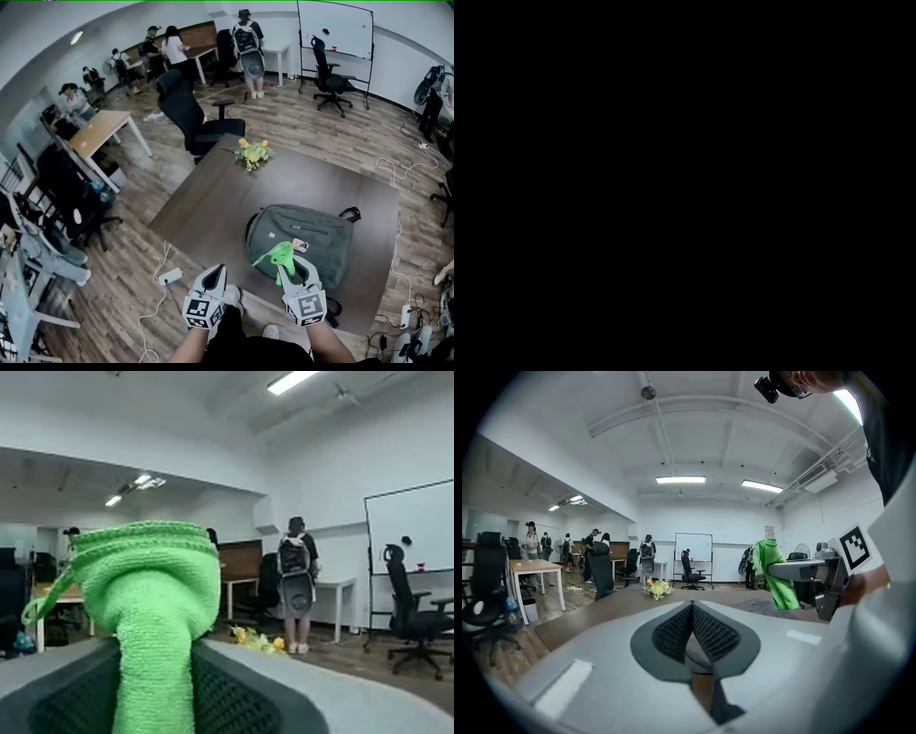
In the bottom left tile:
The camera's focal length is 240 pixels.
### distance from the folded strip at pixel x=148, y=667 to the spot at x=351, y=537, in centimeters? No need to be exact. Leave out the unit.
362

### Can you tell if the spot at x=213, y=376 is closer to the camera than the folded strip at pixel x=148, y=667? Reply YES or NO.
NO

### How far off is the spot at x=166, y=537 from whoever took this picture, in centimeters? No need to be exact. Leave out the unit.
10

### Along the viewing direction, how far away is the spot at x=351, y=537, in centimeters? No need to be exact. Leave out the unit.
327

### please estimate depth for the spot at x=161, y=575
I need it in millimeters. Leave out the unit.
99

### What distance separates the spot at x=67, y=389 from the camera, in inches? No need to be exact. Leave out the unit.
71

